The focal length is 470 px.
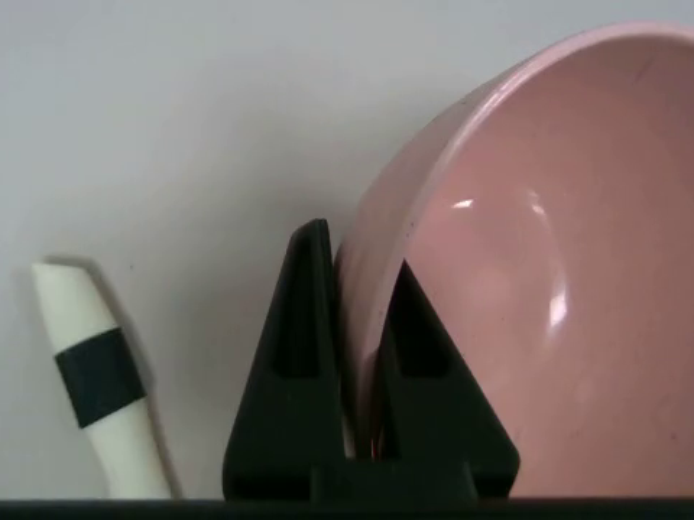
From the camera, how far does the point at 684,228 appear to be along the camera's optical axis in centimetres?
15.7

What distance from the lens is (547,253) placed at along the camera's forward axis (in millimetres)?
172

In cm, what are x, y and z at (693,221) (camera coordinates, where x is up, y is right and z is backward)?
(1.2, 10.7, -15.5)

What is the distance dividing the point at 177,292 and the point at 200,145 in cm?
6.9

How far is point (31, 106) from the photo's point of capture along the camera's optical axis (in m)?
0.19

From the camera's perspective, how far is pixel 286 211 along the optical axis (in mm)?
217

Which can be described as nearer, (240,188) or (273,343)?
(273,343)

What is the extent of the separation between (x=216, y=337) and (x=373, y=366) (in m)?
0.13

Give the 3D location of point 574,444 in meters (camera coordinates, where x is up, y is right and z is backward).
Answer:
(-0.062, 0.075, -0.162)

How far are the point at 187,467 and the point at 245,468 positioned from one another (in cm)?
13.4

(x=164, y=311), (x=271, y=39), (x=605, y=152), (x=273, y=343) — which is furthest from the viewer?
(x=271, y=39)

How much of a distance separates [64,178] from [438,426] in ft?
0.61

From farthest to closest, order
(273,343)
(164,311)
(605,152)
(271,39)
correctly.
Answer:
(271,39) → (164,311) → (605,152) → (273,343)

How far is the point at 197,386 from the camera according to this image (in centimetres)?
18.4

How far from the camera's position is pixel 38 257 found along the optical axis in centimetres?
17.6

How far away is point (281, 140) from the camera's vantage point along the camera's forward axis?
22.6 centimetres

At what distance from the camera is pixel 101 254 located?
185 mm

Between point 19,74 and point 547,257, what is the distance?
0.749ft

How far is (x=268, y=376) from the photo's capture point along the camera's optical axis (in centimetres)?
7.5

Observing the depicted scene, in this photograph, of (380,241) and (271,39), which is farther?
(271,39)

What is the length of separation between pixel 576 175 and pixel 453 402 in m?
0.11

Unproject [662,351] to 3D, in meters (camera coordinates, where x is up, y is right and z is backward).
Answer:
(-0.031, 0.104, -0.164)
